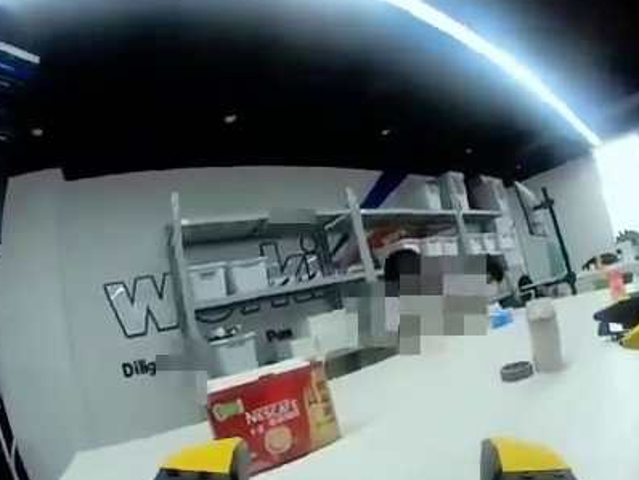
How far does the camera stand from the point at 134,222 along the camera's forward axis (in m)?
2.634

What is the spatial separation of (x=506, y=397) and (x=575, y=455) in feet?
0.957

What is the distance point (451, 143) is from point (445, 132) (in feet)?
1.096

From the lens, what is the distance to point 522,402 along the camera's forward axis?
496 mm

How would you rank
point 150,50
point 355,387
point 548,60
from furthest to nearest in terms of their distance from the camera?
1. point 548,60
2. point 150,50
3. point 355,387

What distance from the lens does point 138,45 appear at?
65.54 inches

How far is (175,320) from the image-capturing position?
2570mm

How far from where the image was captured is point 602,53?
222.3cm

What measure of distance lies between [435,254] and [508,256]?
6.022 feet

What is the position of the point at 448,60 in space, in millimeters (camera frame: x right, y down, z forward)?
(1037, -1618, 2519)

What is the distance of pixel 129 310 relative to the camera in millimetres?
2401

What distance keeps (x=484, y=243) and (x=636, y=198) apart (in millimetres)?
3064

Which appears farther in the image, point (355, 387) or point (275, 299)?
point (275, 299)

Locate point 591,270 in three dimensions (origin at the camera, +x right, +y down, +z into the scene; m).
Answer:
(2.668, 0.210, 2.559)

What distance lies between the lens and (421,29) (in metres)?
2.150

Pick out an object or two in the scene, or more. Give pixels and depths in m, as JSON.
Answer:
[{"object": "tall pale cup", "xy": [541, 336], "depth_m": 0.610}, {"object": "white bench", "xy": [402, 477], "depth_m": 0.384}, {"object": "white table", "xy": [402, 429], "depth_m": 0.566}, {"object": "red coffee box", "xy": [272, 418], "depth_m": 0.548}]

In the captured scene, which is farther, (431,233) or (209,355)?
(431,233)

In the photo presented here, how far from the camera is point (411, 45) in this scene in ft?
7.599
